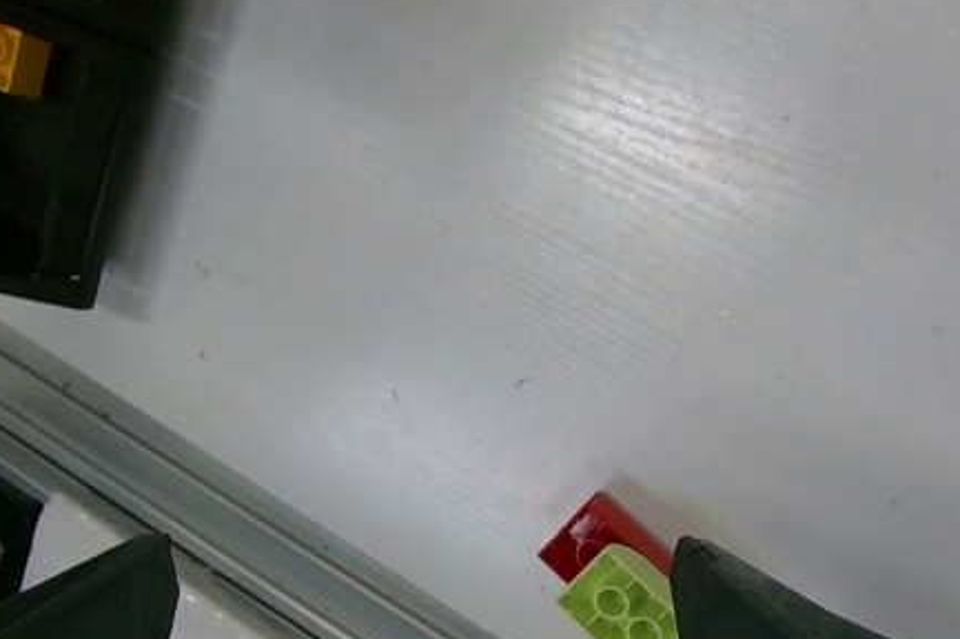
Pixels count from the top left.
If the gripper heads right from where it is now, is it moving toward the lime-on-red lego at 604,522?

Yes

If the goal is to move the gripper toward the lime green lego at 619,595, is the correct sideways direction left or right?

Right

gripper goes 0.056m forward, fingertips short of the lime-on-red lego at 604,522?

Yes

